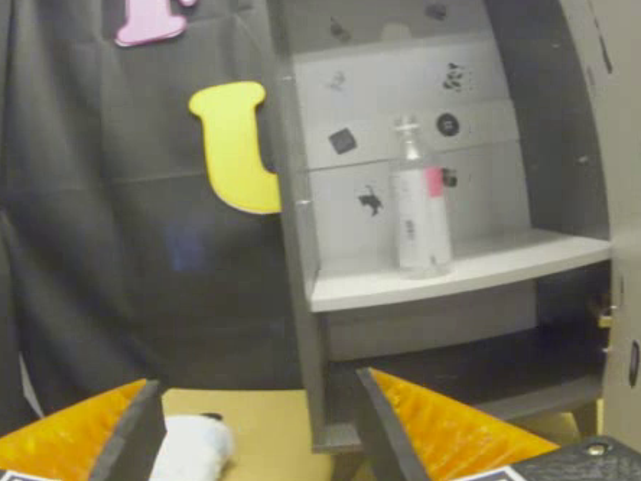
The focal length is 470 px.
depth reading for the surface at (132, 142)	96.2 centimetres
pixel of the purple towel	not in the image
cabinet shelf visible	yes
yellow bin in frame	no
the surface at (113, 220) distance from lens	97.0 centimetres
